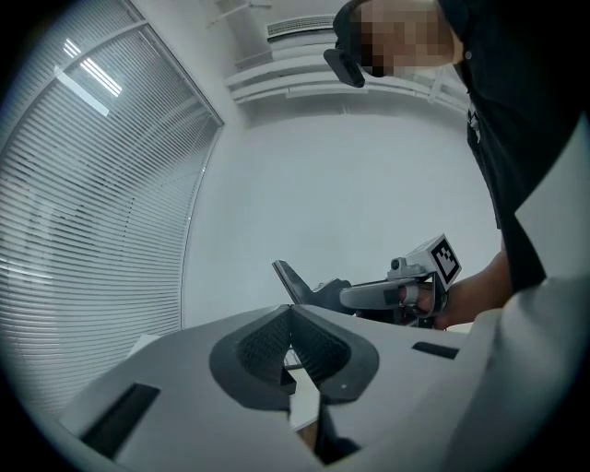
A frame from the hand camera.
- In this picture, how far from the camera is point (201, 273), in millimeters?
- 873 mm
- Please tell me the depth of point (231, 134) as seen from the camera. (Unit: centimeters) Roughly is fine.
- 107 cm
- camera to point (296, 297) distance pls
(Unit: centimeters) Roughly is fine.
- 16 cm
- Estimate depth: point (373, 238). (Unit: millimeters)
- 791 mm
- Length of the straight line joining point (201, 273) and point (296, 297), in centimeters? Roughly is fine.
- 100 cm
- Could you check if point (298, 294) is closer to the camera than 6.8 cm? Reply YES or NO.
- NO
